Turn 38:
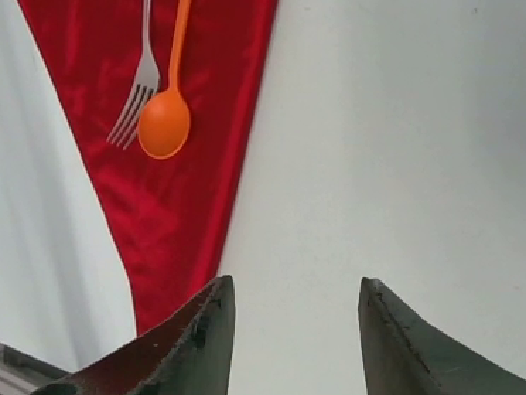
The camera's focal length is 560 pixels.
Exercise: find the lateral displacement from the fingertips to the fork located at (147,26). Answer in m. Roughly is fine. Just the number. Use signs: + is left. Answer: 0.10
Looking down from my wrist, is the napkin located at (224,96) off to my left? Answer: Yes.
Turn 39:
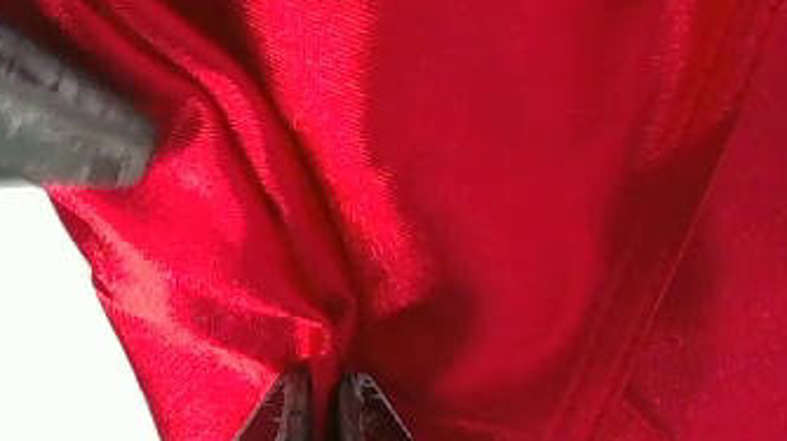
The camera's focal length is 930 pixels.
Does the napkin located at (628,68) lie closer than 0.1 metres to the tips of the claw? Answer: Yes.
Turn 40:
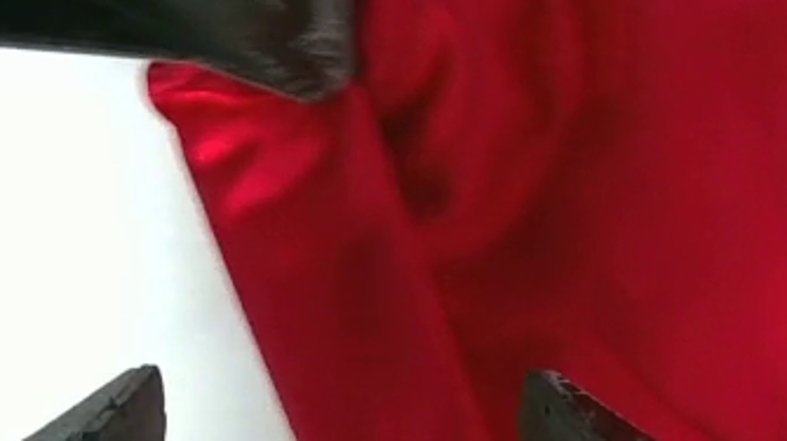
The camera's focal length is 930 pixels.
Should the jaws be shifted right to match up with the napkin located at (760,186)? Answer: Yes.
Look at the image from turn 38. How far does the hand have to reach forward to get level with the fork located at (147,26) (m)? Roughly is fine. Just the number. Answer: 0.25
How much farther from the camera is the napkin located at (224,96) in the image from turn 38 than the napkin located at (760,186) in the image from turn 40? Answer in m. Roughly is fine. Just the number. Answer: 0.14
